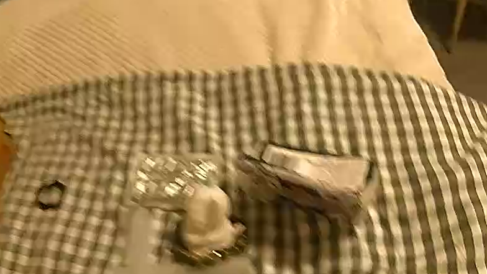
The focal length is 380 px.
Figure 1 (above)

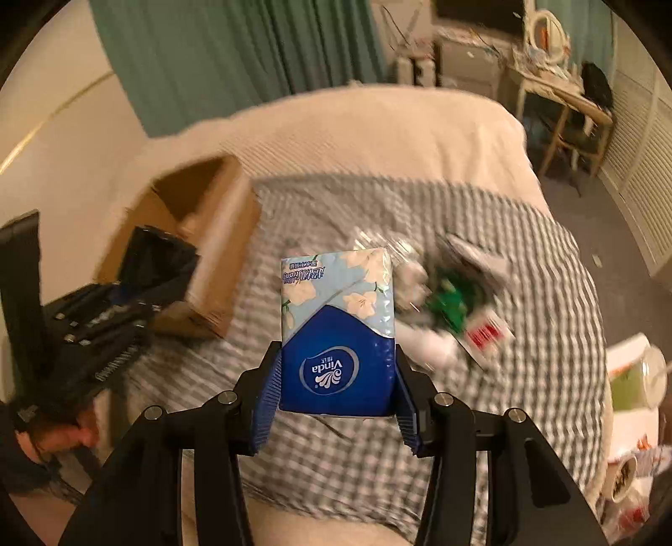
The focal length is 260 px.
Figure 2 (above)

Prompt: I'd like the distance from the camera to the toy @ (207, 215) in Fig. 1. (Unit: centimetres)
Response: 32.0 centimetres

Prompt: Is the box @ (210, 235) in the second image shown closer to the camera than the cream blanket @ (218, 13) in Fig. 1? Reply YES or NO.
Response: YES

